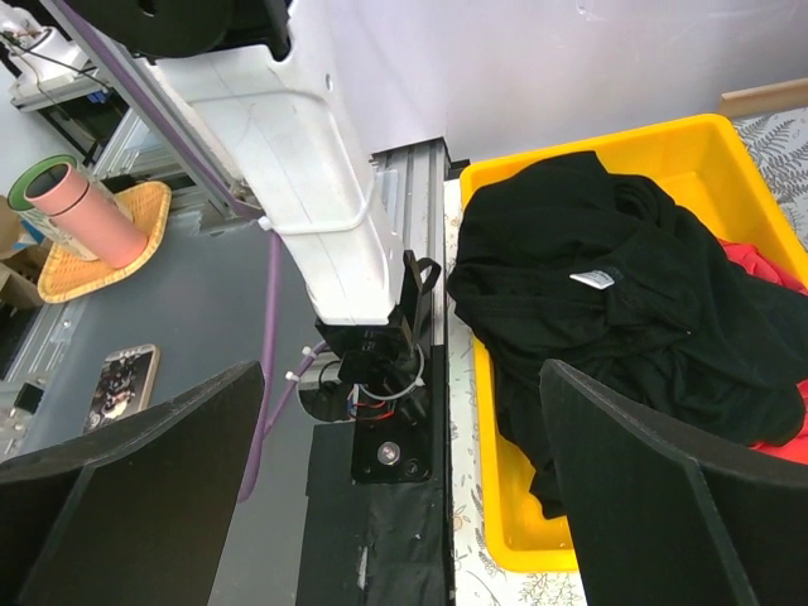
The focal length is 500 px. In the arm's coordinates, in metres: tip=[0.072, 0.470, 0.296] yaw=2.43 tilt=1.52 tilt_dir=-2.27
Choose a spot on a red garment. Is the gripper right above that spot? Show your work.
Red garment: at (780, 277)
Spot straight below the gripper: (498, 534)
Error right in the image ≈ 0.221 m
Error up in the image ≈ 0.156 m
Image right, in the arm's axes = (cos(yaw), sin(yaw)) = (cos(2.43), sin(2.43)) = (-0.757, 0.653)
Image up, in the arm's axes = (-sin(yaw), cos(yaw)) = (-0.653, -0.757)
Move = error right · image right + error up · image up = 0.221 · (-0.757, 0.653) + 0.156 · (-0.653, -0.757) = (-0.269, 0.026) m
Target = tip + move = (0.072, 0.470) + (-0.269, 0.026) = (-0.197, 0.496) m
Length of the move = √((-0.269)² + 0.026²) = 0.270 m
Lined up (within 0.02 m)? 0.270 ≥ 0.02, so no
